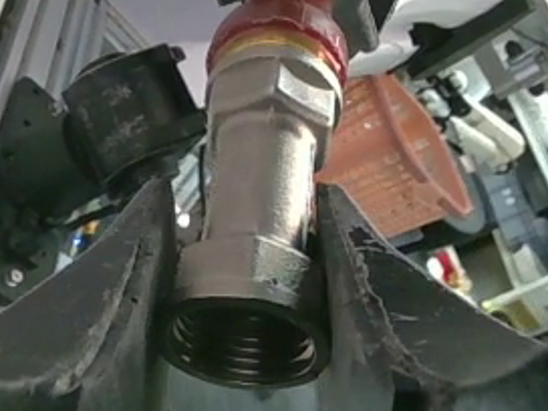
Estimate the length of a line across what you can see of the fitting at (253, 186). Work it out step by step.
Physical size ≈ 6.2 cm
Opposite edges: (244, 386), (261, 32)
Size in pixels = sqrt((261 - 244)^2 + (386 - 32)^2) = 354 px
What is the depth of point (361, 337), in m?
0.08
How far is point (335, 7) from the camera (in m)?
0.18
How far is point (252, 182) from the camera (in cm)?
12.6
